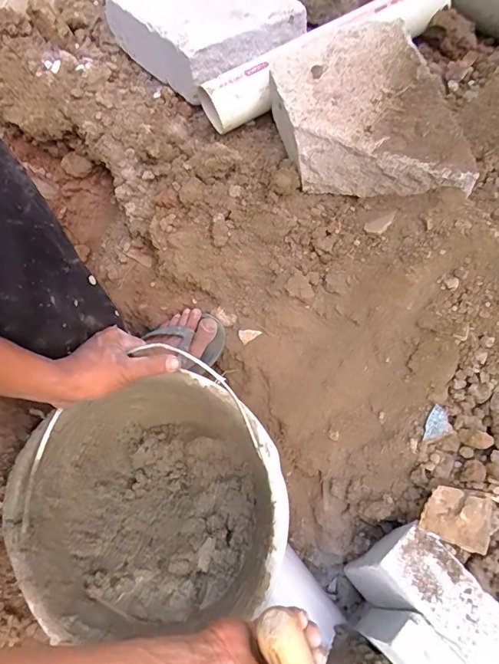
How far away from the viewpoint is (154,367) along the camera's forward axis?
48.7 centimetres

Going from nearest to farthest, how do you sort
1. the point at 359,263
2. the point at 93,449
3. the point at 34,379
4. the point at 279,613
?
the point at 279,613 < the point at 34,379 < the point at 93,449 < the point at 359,263

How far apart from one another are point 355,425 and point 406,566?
185mm

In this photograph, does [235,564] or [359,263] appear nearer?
[235,564]

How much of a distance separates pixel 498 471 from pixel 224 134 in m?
0.625

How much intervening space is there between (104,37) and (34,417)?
65.3cm

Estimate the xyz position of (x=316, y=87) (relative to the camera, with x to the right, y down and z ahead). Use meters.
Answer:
(0.088, -0.323, 0.567)

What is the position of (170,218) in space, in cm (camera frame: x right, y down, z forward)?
(-12.5, -17.8, 67.7)

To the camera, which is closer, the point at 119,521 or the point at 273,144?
the point at 119,521

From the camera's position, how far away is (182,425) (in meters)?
0.601

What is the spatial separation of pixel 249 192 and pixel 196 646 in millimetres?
551

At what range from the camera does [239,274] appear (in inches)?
26.48

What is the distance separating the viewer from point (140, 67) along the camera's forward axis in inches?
29.27

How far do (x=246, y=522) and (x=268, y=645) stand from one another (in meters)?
0.225

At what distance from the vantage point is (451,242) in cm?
55.0

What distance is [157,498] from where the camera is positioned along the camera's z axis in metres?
0.575

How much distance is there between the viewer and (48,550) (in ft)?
1.517

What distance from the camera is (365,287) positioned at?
1.970ft

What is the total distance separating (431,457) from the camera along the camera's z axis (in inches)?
21.69

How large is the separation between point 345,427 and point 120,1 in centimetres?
72.3

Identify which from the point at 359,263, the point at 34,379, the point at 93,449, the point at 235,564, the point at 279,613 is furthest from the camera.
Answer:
the point at 359,263

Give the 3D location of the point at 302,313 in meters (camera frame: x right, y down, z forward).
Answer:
(0.079, -0.027, 0.637)

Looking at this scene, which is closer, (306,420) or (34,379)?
(34,379)
